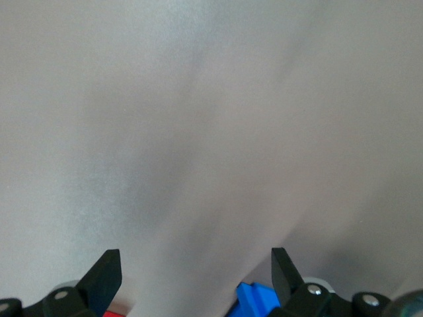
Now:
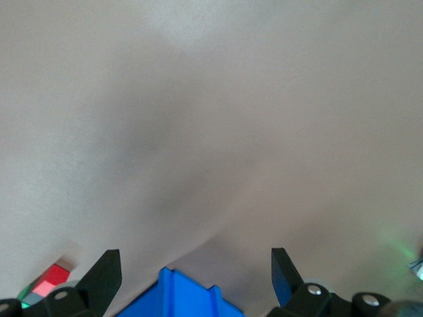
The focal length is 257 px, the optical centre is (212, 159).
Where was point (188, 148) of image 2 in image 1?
[243, 112]
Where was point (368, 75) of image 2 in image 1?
out of view
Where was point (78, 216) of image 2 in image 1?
[122, 239]
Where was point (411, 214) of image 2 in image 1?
out of view
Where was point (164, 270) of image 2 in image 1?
[243, 286]
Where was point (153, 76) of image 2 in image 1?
[180, 19]
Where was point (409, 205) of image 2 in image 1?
out of view
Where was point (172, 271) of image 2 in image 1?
[253, 285]
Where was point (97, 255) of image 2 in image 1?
[155, 286]
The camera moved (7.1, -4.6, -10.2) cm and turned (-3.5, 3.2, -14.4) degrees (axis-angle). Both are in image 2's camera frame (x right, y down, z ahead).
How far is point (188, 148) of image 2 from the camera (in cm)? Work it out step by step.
Match in image 1: (243, 112)
Lens distortion: small
With the camera's turn undone = (243, 112) rotated by (3.5, -3.2, 14.4) degrees = (242, 104)
Disparity in x = 242 - 188 = 54 px
Pixels from centre = 242 - 212 = 30 px
Depth = (focal length * move right - pixels from centre * move ahead) / disparity = (257 * 7.1 - 30 * (-10.2)) / 54 = (1824.7 - (-306)) / 54 = 2130.7 / 54 = 39.5 cm
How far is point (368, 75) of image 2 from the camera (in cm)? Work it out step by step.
Match in image 1: out of view, so can't triangulate
Depth: about 38.0 cm
